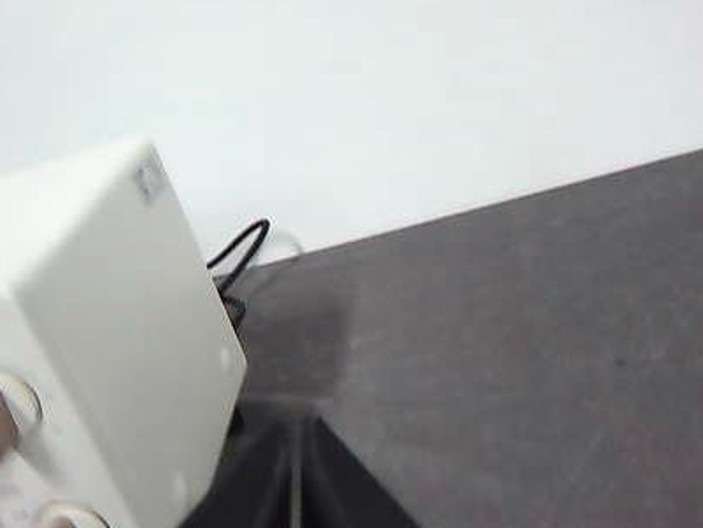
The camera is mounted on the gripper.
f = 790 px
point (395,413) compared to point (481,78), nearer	point (395,413)
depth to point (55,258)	342 mm
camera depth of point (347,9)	670 mm
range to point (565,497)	403 mm
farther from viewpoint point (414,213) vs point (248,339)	point (414,213)
